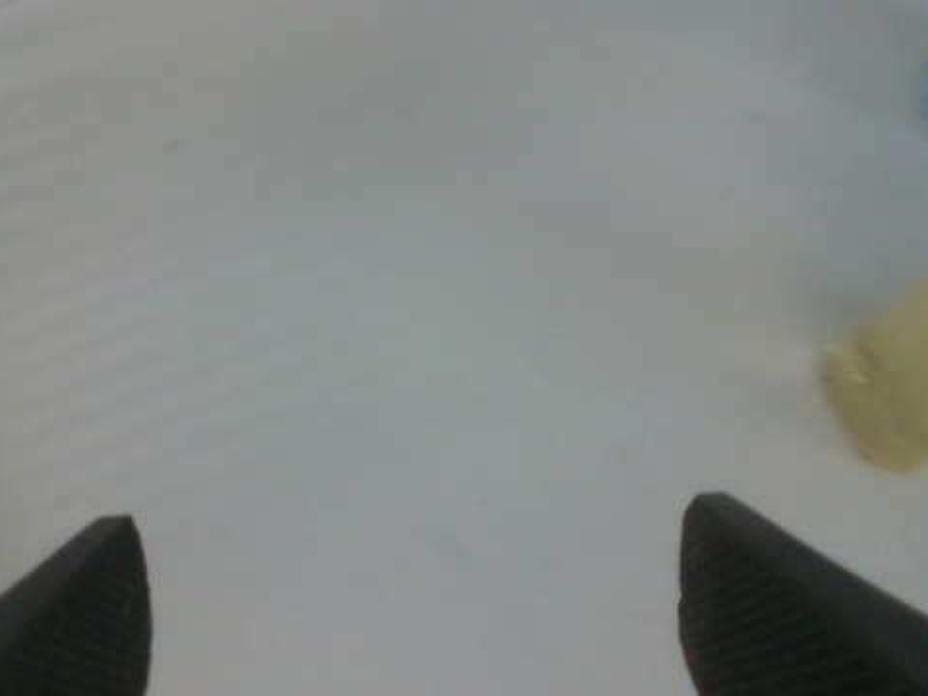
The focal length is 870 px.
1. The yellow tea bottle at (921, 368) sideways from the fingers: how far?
19.8 cm to the right
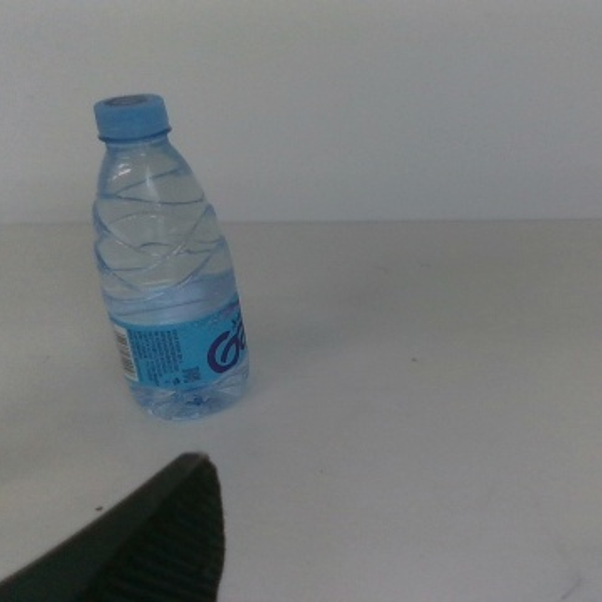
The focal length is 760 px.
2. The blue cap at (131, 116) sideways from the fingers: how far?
13.1 cm to the left
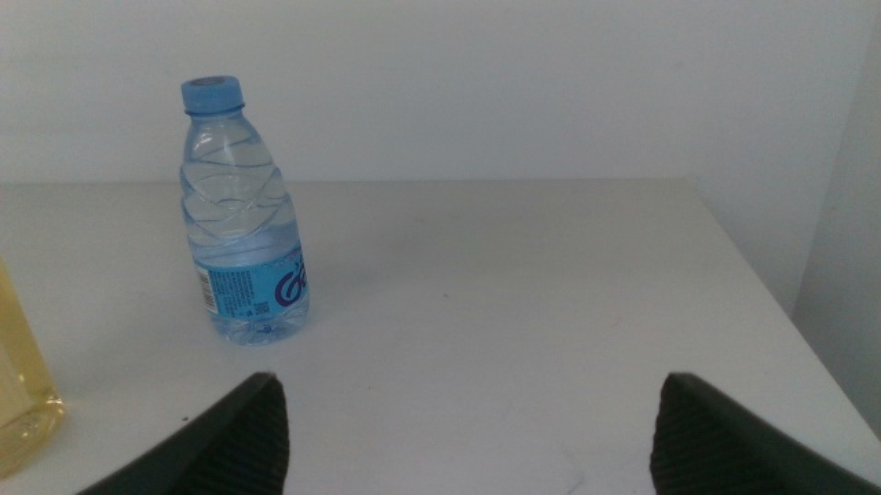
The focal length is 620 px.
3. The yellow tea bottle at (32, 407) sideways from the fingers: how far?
22.1 cm to the left
